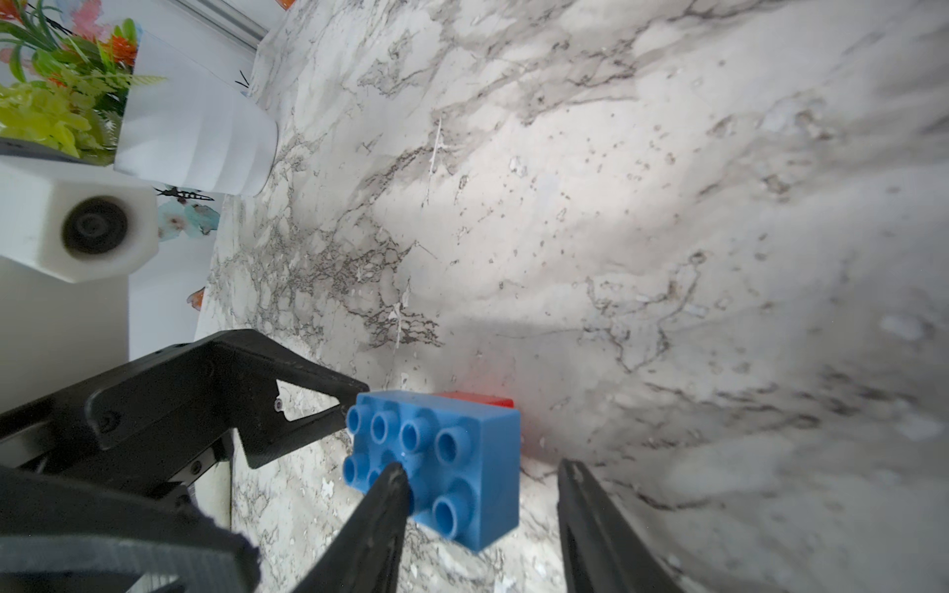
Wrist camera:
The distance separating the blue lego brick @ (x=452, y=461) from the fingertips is 0.017 m.
